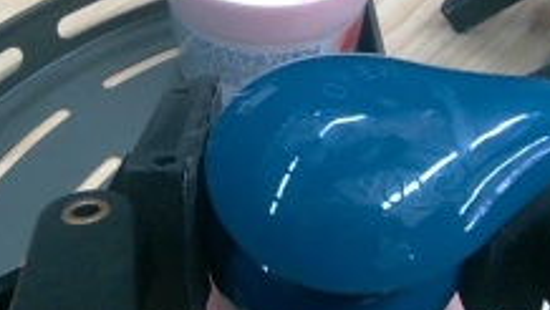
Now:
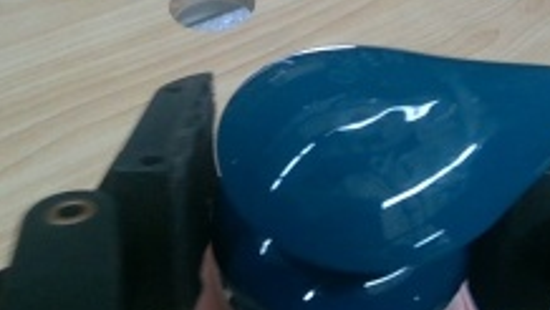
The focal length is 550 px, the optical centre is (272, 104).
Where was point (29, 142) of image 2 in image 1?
out of view
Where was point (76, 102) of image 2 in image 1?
out of view
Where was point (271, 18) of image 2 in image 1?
out of view
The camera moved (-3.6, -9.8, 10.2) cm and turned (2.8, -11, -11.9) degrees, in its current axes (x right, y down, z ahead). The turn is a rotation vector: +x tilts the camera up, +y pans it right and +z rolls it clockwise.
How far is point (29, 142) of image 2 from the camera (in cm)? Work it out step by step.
In image 1: out of view, so can't triangulate
Depth by eye: about 25.1 cm
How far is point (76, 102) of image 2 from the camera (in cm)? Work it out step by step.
In image 1: out of view, so can't triangulate
Depth by eye: about 26.9 cm
